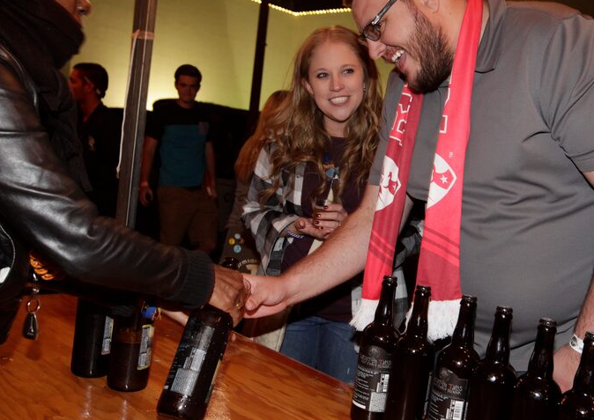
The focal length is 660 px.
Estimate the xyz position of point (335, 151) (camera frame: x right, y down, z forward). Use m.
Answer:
(0.16, -0.24, 2.71)

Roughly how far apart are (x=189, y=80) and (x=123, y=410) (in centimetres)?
427

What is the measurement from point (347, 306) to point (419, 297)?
3.53 feet

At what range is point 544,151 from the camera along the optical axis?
5.12ft

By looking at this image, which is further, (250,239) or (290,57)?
(290,57)

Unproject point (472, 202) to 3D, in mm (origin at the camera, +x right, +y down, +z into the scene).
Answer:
(446, -18, 1681)

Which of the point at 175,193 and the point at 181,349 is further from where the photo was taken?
the point at 175,193

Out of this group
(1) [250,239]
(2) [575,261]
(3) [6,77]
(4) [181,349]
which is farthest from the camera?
(1) [250,239]

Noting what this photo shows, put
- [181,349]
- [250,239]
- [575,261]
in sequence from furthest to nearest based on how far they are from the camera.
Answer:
[250,239], [575,261], [181,349]

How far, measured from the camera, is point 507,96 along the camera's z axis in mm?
1623

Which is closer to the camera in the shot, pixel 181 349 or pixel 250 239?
pixel 181 349

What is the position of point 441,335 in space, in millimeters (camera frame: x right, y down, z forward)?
(350, 304, 1611)

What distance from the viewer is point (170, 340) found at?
1890mm

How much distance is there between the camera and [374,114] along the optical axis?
8.77 feet

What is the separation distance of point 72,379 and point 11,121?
0.73 metres

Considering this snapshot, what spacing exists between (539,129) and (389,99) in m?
0.62

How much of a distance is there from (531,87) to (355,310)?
3.41 ft

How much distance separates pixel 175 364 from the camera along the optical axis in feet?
4.32

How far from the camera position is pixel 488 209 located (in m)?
1.65

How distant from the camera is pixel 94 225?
1.16 metres

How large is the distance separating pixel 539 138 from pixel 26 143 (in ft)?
3.71

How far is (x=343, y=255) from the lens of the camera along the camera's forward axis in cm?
204

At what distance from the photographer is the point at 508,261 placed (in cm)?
162
